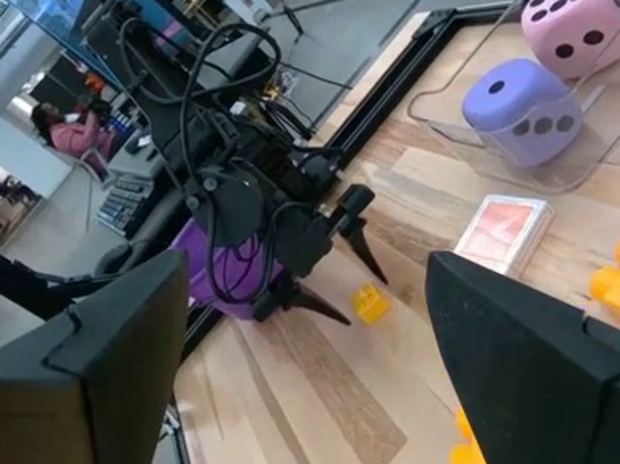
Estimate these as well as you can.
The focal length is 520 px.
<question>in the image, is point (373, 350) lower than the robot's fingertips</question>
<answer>Yes.</answer>
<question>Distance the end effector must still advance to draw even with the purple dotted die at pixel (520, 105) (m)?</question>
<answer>Close to 0.377 metres.</answer>
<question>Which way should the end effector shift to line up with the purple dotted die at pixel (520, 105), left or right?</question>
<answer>That's right.</answer>
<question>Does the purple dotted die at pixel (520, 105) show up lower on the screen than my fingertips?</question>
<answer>No.</answer>
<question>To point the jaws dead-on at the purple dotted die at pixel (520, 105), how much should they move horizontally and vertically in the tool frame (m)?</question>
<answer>Go 0.228 metres to the right and 0.047 metres down.</answer>
